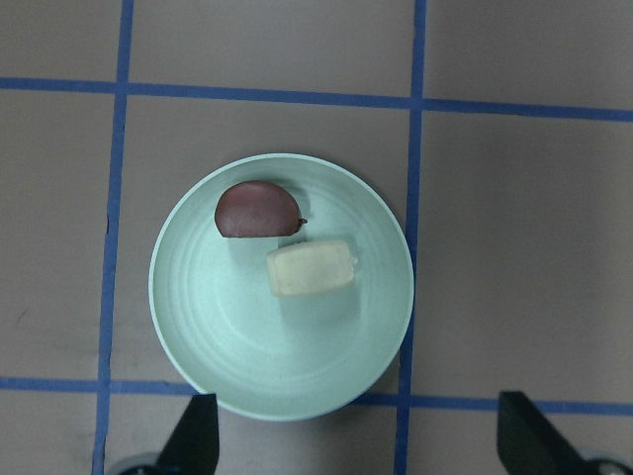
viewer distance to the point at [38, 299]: 37.1 cm
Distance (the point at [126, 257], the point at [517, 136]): 33.7 cm
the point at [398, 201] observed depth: 37.6 cm
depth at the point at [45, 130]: 37.3 cm
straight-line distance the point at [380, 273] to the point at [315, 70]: 17.4 cm
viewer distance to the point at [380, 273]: 36.7 cm
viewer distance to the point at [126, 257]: 37.2 cm
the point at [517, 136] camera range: 37.8 cm
